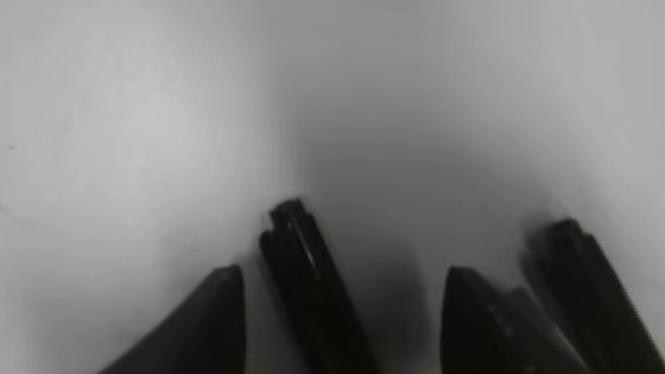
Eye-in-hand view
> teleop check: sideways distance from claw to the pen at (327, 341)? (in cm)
Left by 0.3 cm.
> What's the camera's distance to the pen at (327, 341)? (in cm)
13.1 cm.
